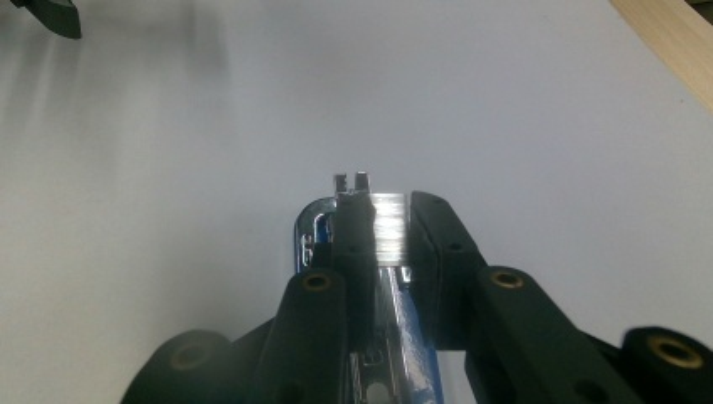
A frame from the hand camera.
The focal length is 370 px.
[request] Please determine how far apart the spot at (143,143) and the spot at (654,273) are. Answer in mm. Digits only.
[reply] 280
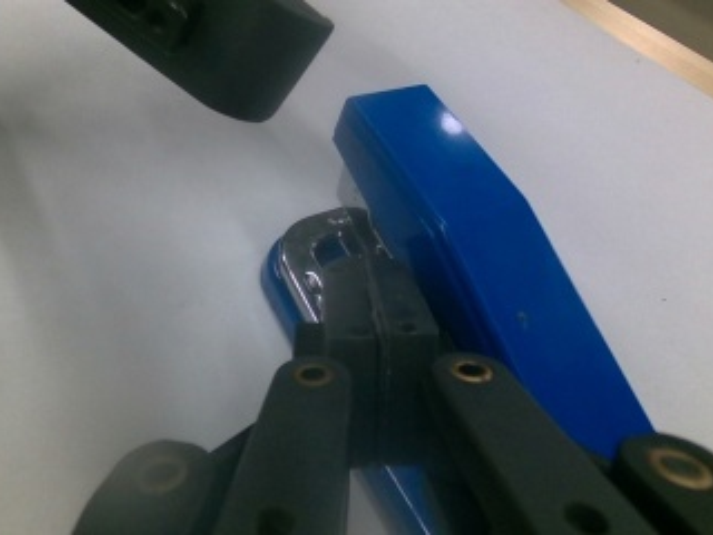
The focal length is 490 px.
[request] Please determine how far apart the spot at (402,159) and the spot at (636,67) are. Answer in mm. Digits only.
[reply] 234
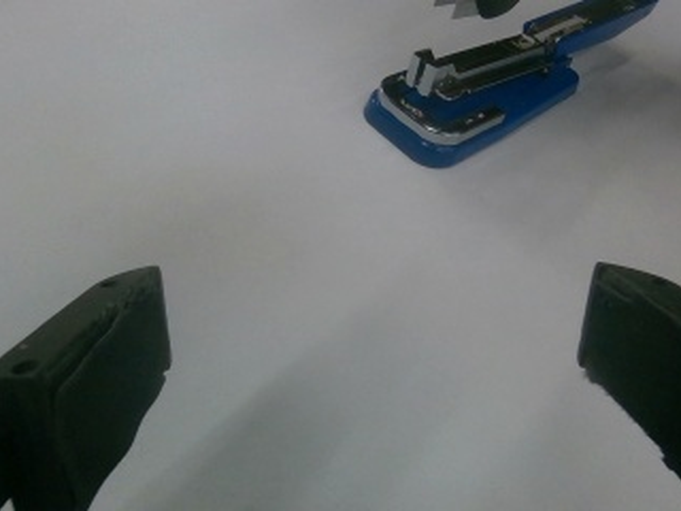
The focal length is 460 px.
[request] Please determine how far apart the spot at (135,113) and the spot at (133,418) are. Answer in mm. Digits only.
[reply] 177
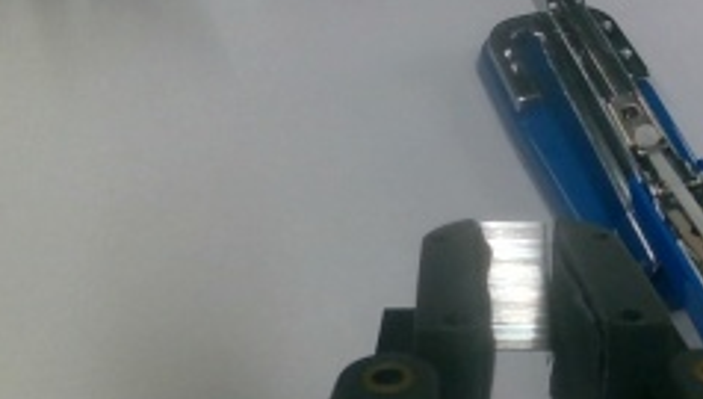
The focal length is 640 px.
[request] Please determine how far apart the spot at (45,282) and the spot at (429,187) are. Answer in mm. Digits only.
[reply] 132
